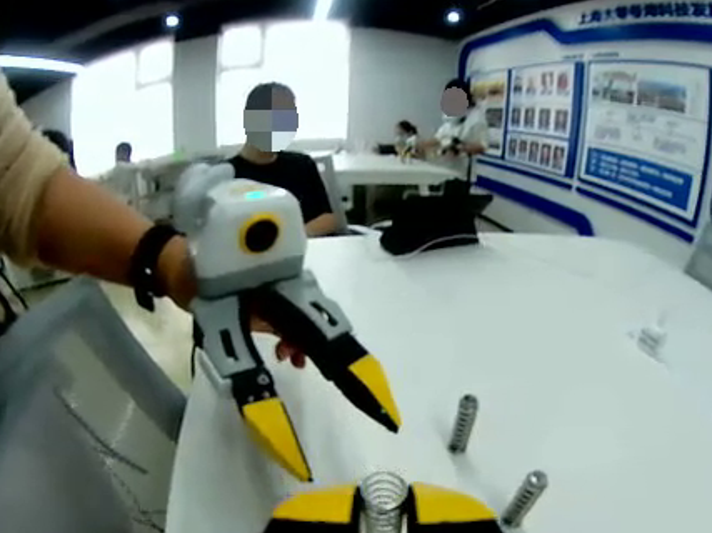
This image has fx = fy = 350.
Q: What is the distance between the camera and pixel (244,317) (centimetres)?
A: 21.5 centimetres
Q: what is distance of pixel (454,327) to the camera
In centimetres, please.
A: 43.0 centimetres
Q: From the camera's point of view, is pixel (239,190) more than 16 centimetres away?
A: Yes
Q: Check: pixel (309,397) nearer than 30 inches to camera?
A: Yes
